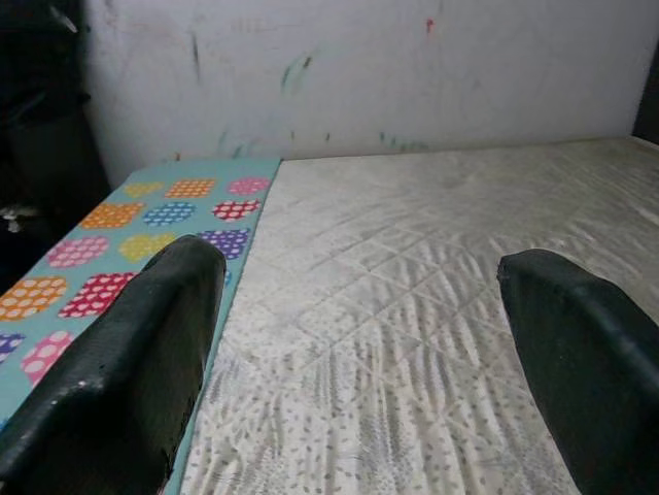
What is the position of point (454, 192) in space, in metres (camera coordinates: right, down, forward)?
(0.335, -0.134, 1.113)

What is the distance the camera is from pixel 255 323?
2.306ft

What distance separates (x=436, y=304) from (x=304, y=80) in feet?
3.037

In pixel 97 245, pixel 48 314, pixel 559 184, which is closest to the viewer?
pixel 48 314

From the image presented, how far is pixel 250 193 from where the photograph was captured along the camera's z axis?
117.9 cm

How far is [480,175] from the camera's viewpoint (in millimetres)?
1204

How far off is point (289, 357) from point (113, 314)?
0.584 metres

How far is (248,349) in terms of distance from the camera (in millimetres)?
650

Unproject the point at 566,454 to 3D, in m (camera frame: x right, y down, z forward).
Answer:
(0.045, 0.040, 0.080)

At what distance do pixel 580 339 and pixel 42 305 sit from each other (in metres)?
0.926

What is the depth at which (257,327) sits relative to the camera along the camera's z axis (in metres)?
0.695

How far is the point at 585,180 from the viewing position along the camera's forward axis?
1124 mm

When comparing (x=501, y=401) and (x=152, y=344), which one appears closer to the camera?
(x=152, y=344)

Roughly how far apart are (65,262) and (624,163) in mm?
1484

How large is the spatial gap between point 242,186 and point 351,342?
72.2cm

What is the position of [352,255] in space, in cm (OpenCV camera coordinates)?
(5.0, 2.5, 86.7)

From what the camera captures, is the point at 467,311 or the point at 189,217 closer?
the point at 467,311

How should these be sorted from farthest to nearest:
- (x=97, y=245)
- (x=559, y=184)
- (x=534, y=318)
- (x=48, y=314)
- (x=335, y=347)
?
(x=559, y=184), (x=97, y=245), (x=48, y=314), (x=335, y=347), (x=534, y=318)

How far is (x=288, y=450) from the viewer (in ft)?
1.629

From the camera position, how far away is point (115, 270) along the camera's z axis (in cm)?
87.3

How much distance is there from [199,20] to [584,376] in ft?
4.726

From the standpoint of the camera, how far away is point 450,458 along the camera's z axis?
1.543 feet

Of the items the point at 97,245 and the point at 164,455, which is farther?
the point at 97,245
